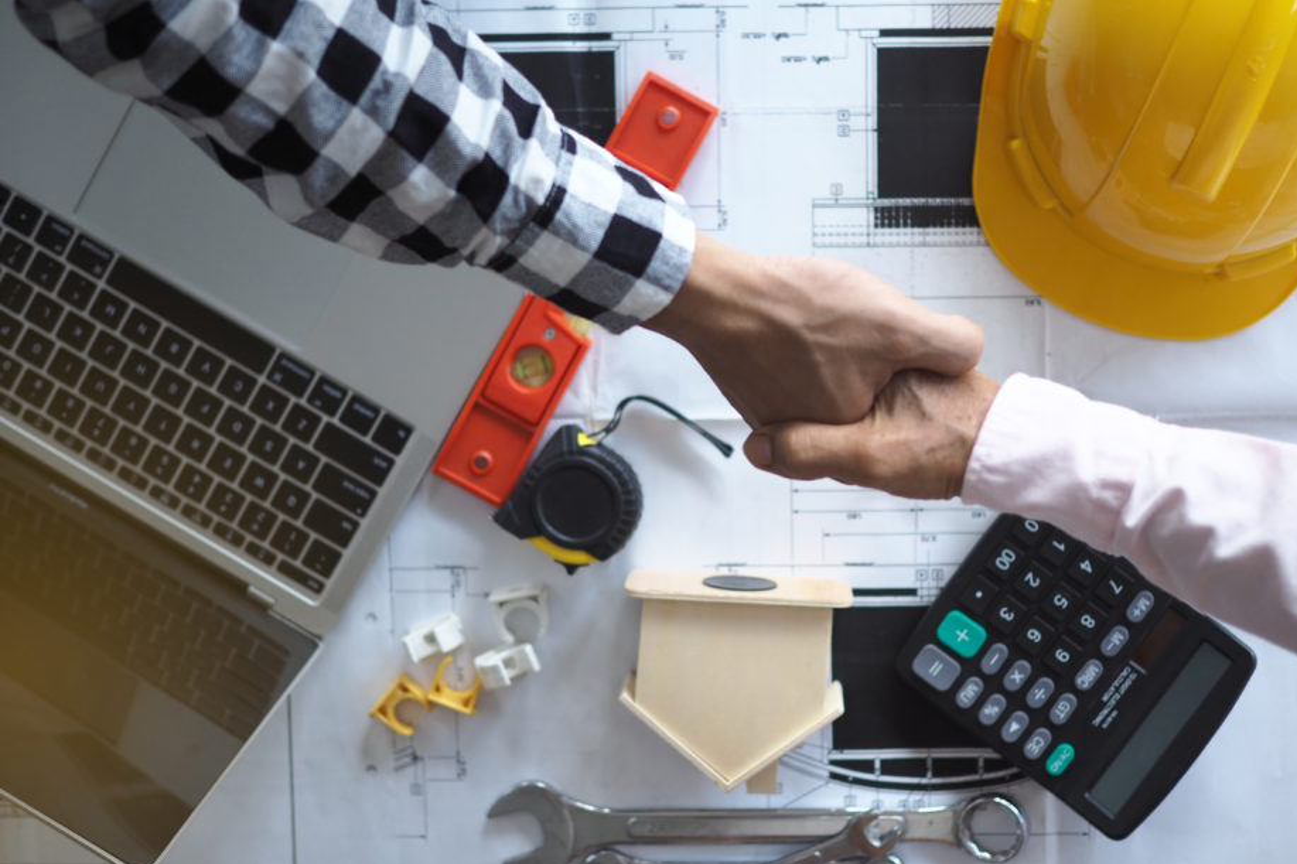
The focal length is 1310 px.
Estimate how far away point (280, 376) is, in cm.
60.1
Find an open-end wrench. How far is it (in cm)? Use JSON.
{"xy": [719, 825], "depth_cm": 63.5}
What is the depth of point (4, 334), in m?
0.600
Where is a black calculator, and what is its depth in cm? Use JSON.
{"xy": [1075, 668], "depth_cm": 61.7}
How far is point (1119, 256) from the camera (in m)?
0.636
